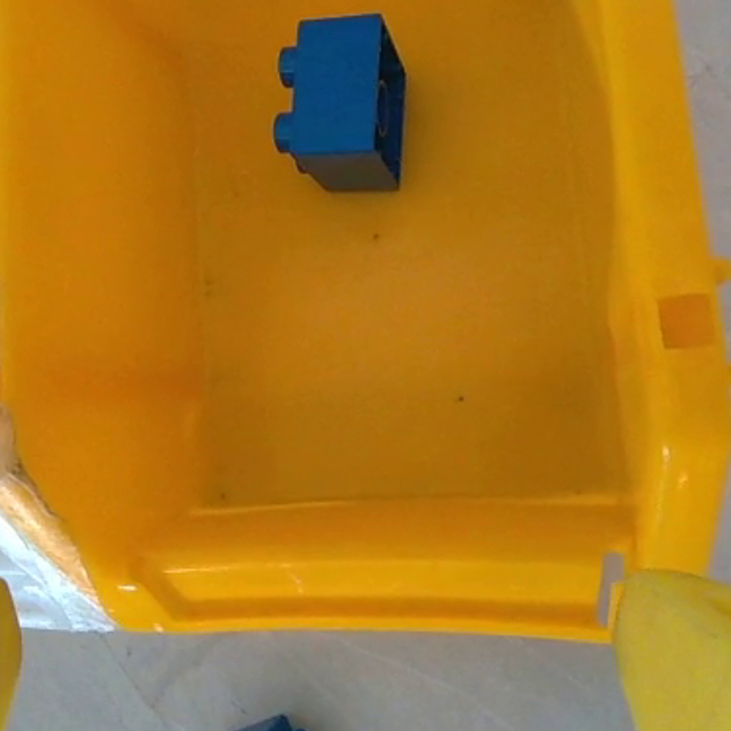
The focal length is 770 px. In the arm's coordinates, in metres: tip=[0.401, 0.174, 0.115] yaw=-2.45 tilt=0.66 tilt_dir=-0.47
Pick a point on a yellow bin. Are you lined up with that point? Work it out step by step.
Yellow bin: pixel (79, 245)
Where the gripper would land if it went straight down: (401, 546)
Gap right in the image ≈ -0.061 m
Gap up in the image ≈ 0.061 m
Image right, in the arm's axes = (cos(yaw), sin(yaw)) = (cos(-2.45), sin(-2.45)) = (-0.770, -0.638)
Image up, in the arm's axes = (-sin(yaw), cos(yaw)) = (0.638, -0.770)
Move = gap right × image right + gap up × image up = -0.061 × (-0.770, -0.638) + 0.061 × (0.638, -0.770) = (0.086, -0.008) m
Goal = tip + move = (0.401, 0.174) + (0.086, -0.008) = (0.487, 0.166) m
Length of the move = √(0.086² + (-0.008)²) = 0.086 m
Lined up (within 0.02 m)? 0.086 ≥ 0.02, so no
